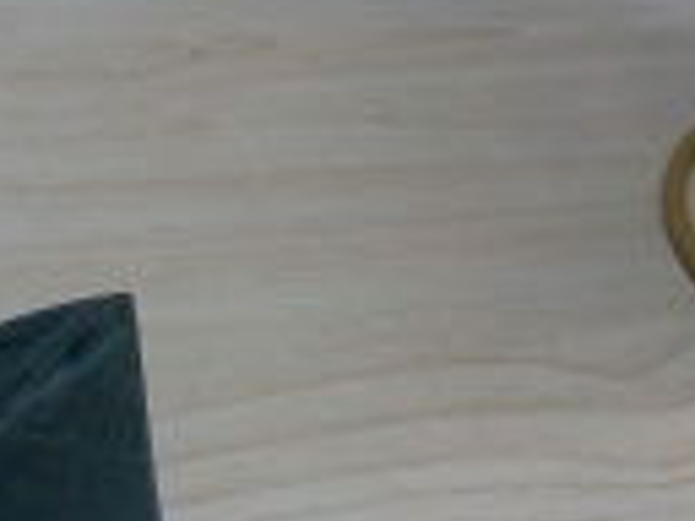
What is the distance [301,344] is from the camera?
228 millimetres

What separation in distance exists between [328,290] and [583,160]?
0.083 metres

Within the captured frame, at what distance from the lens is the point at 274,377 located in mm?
221

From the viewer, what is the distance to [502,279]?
24.5 centimetres

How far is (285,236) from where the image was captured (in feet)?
0.850

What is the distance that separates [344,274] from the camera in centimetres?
24.8

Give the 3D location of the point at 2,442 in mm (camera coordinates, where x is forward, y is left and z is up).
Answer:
(77, 20, -11)

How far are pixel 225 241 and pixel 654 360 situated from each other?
9.4 cm

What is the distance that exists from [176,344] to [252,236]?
38 millimetres

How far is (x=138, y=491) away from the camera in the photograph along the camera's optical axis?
3.65 inches

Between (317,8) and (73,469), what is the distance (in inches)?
11.51

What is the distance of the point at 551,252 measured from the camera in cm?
25.4

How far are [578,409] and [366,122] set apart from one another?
0.379 ft

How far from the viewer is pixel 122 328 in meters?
0.090

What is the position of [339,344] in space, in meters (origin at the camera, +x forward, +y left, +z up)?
(0.228, 0.001, -0.016)

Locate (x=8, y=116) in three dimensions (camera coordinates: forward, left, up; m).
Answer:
(0.301, 0.077, 0.033)

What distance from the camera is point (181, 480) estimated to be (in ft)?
0.653
